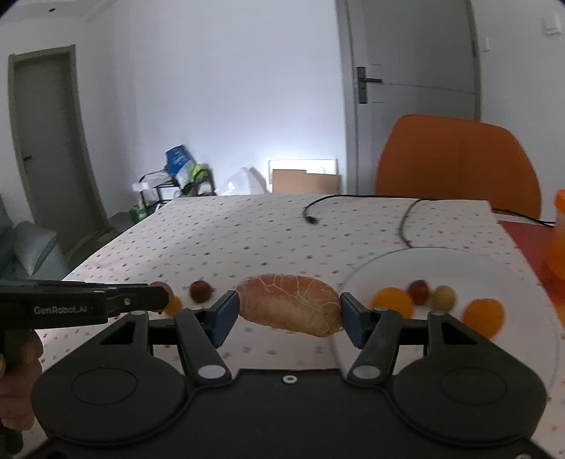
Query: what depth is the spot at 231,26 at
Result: 135.7 cm
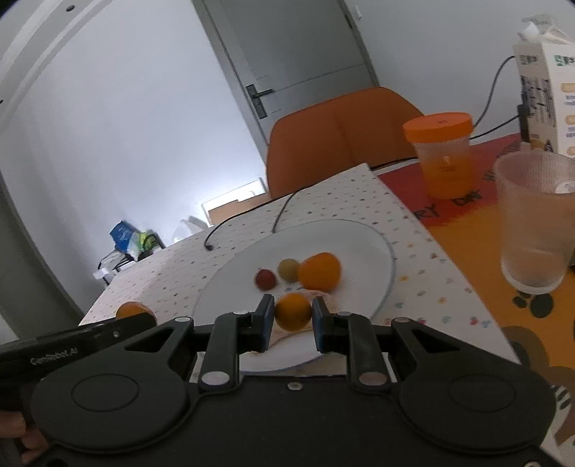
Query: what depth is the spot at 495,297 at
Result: 17.7 cm
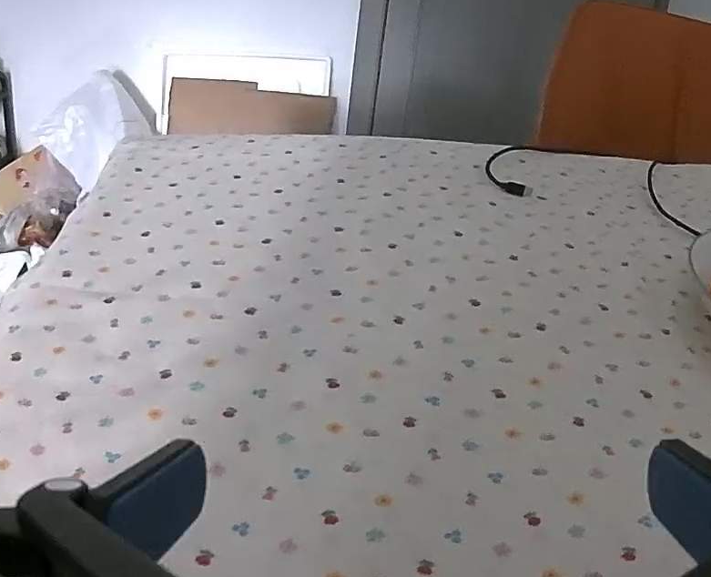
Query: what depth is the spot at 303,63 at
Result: 178.5 cm
